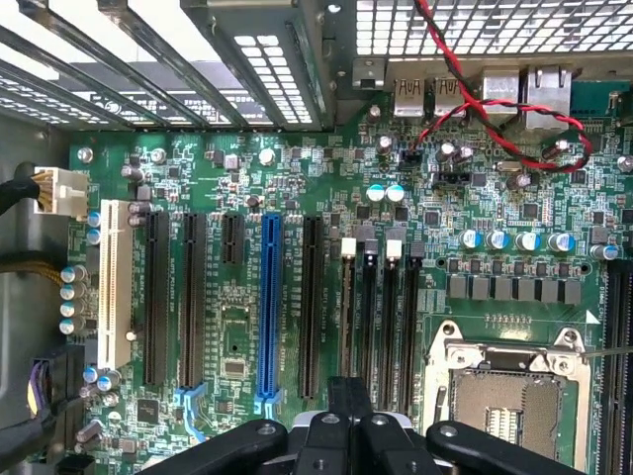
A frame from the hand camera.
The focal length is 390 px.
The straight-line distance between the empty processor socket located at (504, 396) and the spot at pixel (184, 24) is 8 in.
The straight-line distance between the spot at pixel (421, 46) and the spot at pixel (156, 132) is 5 in.
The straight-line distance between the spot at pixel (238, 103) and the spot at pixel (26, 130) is 5 in.
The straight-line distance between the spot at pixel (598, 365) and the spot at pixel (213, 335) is 7 in.
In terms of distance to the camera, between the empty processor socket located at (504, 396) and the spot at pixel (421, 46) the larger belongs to the empty processor socket located at (504, 396).
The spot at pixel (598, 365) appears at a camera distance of 7 in.
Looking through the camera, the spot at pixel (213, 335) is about 8 in away.
